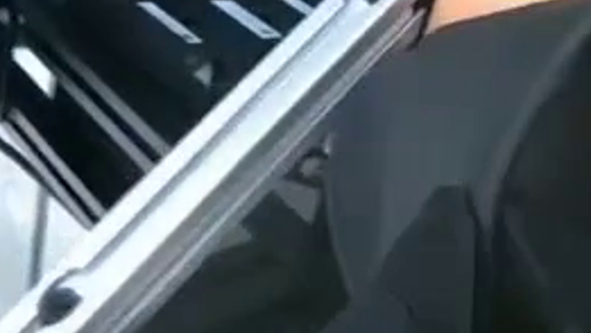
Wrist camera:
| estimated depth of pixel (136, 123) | 11.7 inches |
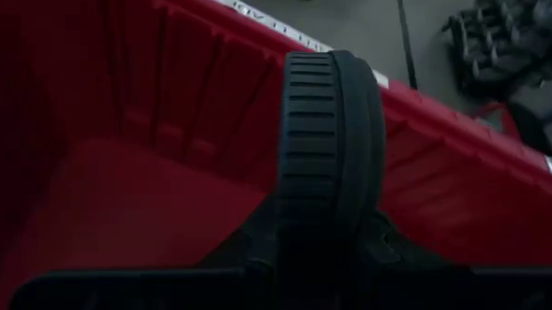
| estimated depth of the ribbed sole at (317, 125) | 3.1 inches |
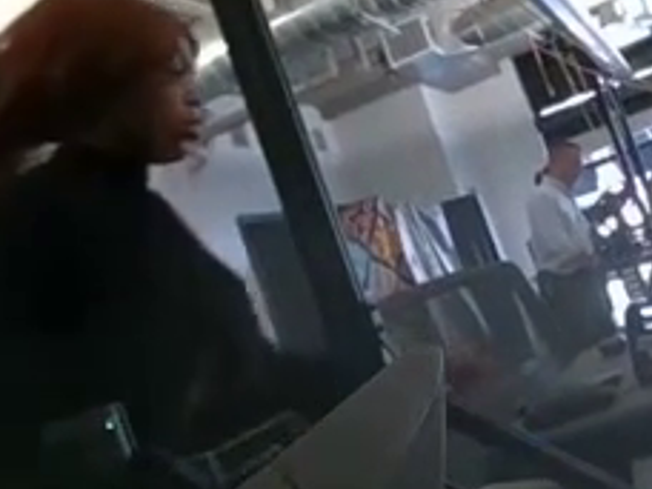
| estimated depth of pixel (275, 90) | 33.0 inches |
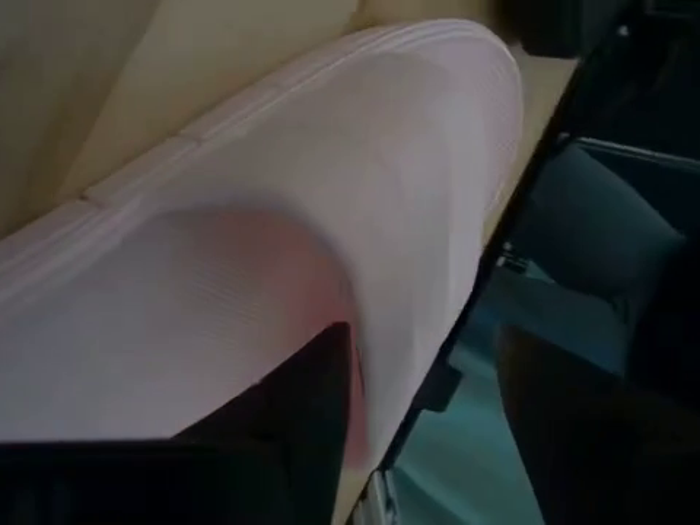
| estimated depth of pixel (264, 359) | 7.1 inches |
